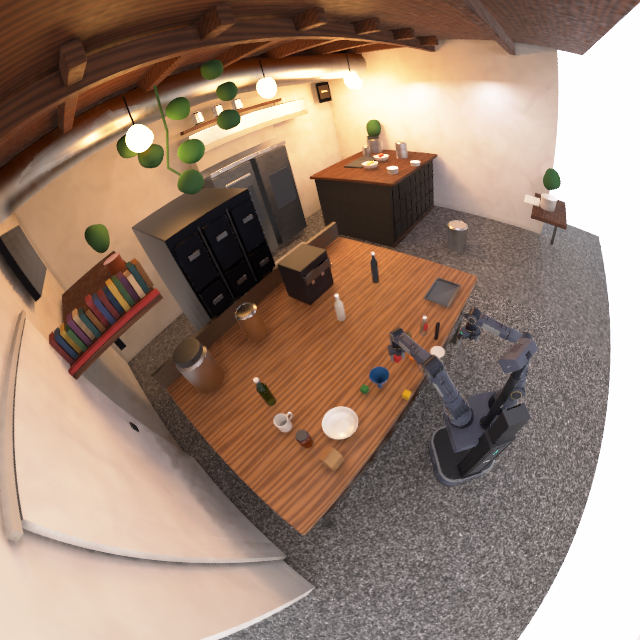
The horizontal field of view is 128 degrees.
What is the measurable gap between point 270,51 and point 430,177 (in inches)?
134.58

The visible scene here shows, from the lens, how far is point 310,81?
299.9 centimetres

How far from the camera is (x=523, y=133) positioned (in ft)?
9.763

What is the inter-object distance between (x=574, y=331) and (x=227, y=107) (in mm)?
5704

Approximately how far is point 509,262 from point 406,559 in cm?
394.6

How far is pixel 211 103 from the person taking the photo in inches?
125.54

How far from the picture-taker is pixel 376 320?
6.947 ft

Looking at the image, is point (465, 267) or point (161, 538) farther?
point (465, 267)

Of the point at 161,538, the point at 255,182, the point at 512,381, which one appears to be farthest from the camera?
the point at 255,182

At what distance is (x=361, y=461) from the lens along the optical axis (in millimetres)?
1425

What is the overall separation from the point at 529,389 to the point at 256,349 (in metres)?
2.603

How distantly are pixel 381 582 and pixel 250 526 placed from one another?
1.137 m

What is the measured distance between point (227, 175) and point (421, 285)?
3.034 meters

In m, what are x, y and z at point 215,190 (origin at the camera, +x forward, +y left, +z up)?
(2.318, 0.953, 1.182)

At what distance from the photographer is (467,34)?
6.814 ft

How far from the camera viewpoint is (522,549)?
1.320 meters

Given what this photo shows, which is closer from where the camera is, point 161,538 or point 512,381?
point 161,538

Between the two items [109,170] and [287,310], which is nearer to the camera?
[287,310]

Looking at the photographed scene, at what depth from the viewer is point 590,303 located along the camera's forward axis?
2.675 m

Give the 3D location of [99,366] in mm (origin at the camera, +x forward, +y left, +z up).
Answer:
(2172, 2124, -448)

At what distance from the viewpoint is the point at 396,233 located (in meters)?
4.161

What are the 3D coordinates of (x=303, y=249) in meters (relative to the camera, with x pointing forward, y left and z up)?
(2.344, 0.138, 0.588)

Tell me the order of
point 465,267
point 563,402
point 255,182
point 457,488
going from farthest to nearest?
point 255,182 → point 465,267 → point 563,402 → point 457,488
